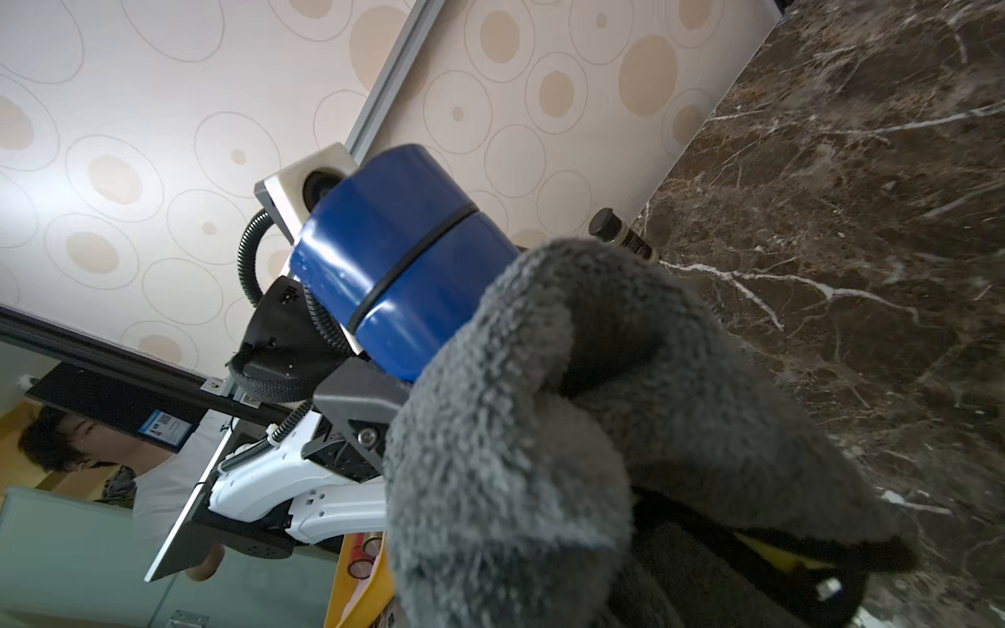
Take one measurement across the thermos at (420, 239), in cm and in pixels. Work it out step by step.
True size ≈ 5.4 cm
Endpoints: (336, 319), (467, 196)
Size in pixels = √((467 − 336)² + (319 − 196)²) = 180 px
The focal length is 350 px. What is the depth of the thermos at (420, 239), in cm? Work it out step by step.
Depth = focal length × true size / size in pixels = 350 × 5.4 / 180 = 10.5 cm
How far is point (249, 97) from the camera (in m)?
0.47
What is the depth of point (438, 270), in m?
0.10
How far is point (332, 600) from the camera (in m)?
0.75
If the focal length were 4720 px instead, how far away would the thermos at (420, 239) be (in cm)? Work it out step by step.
Depth = focal length × true size / size in pixels = 4720 × 5.4 / 180 = 141.6 cm
